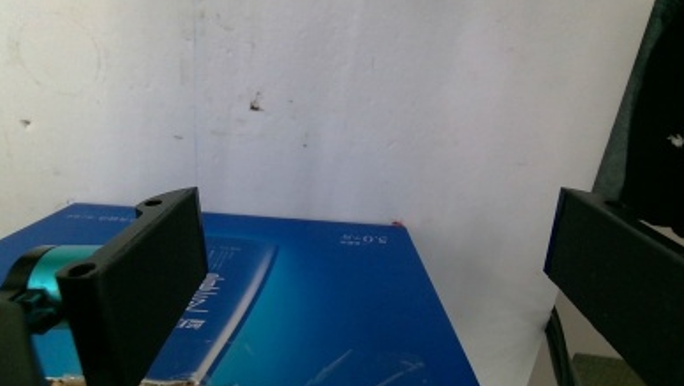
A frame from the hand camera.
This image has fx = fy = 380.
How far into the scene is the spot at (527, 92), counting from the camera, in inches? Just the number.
10.6

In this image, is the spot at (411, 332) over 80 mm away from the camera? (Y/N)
Y.

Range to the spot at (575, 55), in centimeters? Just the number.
26.2

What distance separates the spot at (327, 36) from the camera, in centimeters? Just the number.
24.9

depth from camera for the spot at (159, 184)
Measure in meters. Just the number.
0.275

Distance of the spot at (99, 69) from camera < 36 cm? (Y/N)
Y.

